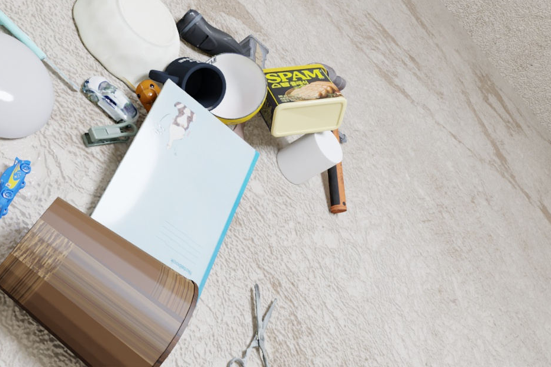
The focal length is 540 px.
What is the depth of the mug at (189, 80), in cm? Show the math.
Edges: (151, 69), (218, 105)
True span across the line of sight ≈ 11.1 cm
Span in the image = √((218 − 151)² + (105 − 69)²) = 76 px
Depth = focal length × true span / span in the image = 540 × 11.1 / 76 = 78.9 cm
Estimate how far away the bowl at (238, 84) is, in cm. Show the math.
Edges: (237, 53), (237, 124)
True span across the line of sight ≈ 11.7 cm
Span in the image = 124 − 53 = 71 px
Depth = focal length × true span / span in the image = 540 × 11.7 / 71 = 89.0 cm
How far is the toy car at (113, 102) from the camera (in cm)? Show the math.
Edges: (85, 80), (136, 121)
True span across the line of sight ≈ 9.0 cm
Span in the image = √((136 − 85)² + (121 − 80)²) = 65 px
Depth = focal length × true span / span in the image = 540 × 9.0 / 65 = 74.8 cm
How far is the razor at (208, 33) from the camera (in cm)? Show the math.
Edges: (185, 13), (242, 54)
True span across the line of sight ≈ 12.7 cm
Span in the image = √((242 − 185)² + (54 − 13)²) = 70 px
Depth = focal length × true span / span in the image = 540 × 12.7 / 70 = 98.0 cm
